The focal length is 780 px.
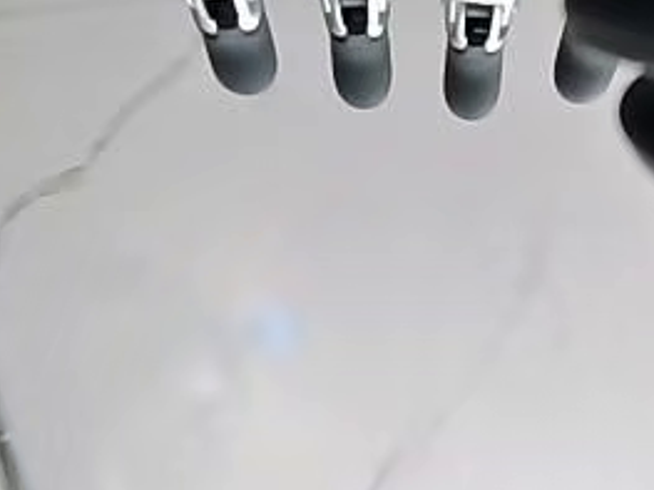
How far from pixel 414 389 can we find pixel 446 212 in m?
0.186

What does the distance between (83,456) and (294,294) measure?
225 millimetres

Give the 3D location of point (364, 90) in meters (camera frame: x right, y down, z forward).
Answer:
(0.009, -0.040, 0.201)

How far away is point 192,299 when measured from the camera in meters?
0.751

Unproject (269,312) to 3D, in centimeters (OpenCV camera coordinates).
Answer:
(-5.4, 6.5, 76.6)

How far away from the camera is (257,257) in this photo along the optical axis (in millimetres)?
763

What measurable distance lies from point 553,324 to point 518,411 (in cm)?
10.3

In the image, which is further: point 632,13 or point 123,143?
point 123,143

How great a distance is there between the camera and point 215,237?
29.76 inches

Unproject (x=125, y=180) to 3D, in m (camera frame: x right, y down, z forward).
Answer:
(-0.175, -0.057, 0.740)

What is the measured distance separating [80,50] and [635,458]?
2.338 feet

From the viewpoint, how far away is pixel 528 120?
2.693ft

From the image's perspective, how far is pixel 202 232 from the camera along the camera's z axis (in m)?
0.754

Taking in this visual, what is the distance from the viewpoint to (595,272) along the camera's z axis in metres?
0.836

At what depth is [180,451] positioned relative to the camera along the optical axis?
29.47 inches

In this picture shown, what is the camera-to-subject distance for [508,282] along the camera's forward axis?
2.674 feet

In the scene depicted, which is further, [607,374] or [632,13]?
[607,374]

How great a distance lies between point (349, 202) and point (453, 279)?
0.137 meters

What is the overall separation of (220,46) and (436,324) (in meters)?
0.654

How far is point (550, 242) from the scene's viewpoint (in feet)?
2.710
